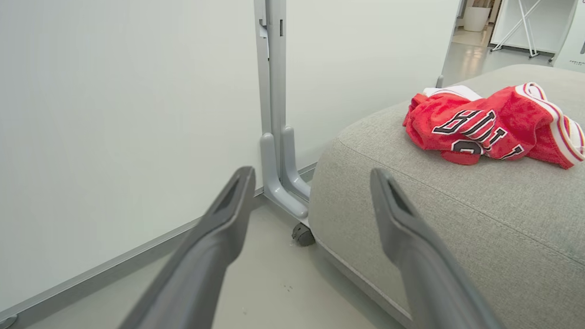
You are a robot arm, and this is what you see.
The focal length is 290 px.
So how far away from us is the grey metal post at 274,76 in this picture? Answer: ~66.2 cm
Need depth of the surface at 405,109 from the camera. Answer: ~54.6 cm
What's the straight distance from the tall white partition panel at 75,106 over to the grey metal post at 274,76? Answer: ~38.2 cm
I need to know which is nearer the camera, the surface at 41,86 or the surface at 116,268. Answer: the surface at 41,86
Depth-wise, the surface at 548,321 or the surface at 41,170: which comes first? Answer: the surface at 548,321
